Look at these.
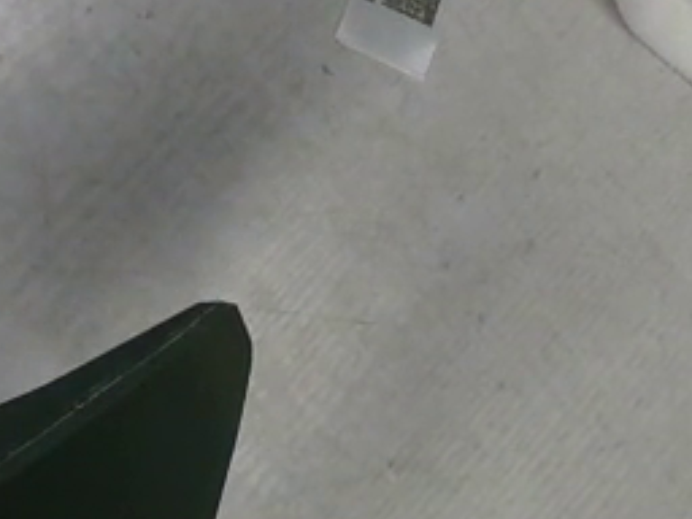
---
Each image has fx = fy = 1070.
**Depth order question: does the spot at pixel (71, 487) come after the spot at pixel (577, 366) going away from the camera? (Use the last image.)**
No

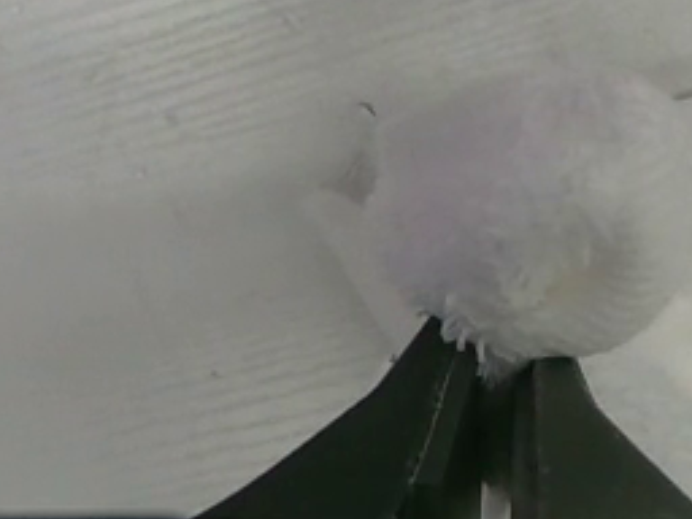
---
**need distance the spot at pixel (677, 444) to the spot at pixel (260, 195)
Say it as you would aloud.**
One hundred twenty-two millimetres

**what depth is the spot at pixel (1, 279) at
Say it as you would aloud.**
Two hundred fifty-nine millimetres

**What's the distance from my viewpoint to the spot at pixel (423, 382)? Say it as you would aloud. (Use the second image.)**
One hundred thirteen millimetres

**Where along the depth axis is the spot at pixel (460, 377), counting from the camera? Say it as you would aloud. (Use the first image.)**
Two hundred ninety-three millimetres

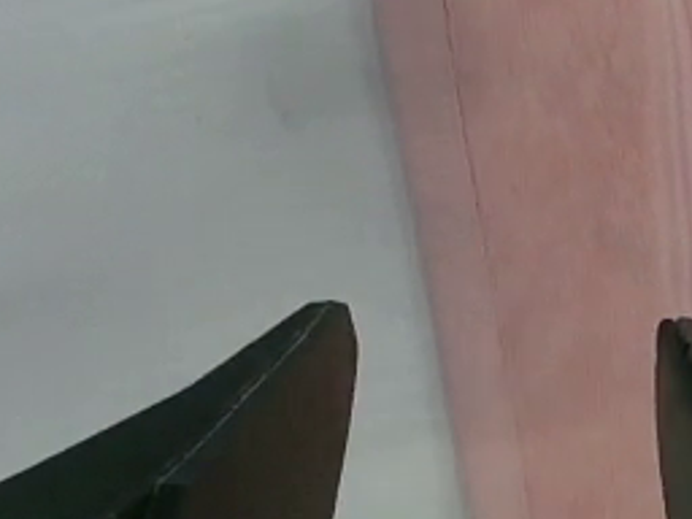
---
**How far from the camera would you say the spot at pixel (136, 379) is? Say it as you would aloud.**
Two hundred sixty-four millimetres

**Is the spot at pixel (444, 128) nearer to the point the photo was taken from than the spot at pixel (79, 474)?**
No

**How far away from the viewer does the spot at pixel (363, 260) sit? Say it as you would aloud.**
Two hundred fifty-four millimetres

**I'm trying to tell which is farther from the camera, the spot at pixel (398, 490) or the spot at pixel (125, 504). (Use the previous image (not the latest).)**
The spot at pixel (125, 504)

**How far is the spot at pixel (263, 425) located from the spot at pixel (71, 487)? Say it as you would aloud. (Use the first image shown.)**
One hundred seventy-six millimetres

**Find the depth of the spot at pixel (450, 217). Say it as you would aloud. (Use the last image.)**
Two hundred fifty-one millimetres

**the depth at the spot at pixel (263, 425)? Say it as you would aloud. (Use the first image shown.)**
Two hundred seventy-eight millimetres

